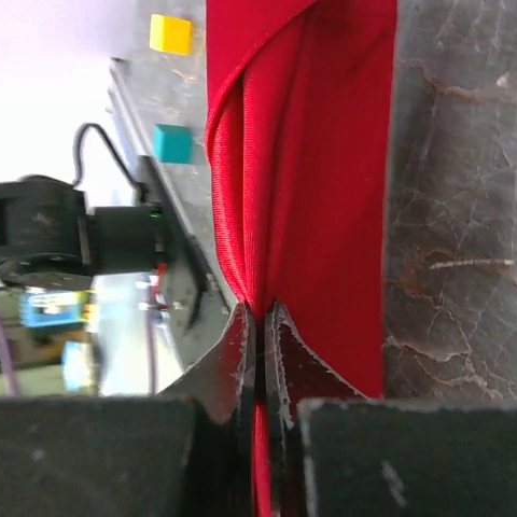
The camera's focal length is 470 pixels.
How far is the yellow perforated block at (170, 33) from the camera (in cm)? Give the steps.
Real size ~ 3.4 cm
Edge pixels: (151, 31), (192, 37)
Apparent size = sqrt((192 - 151)**2 + (37 - 31)**2) = 41 px
Distance from the camera = focal length * real size / apparent size = 470 * 3.4 / 41 = 39.0 cm
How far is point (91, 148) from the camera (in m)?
0.68
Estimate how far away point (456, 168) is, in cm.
16.1
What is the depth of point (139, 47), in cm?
51.9
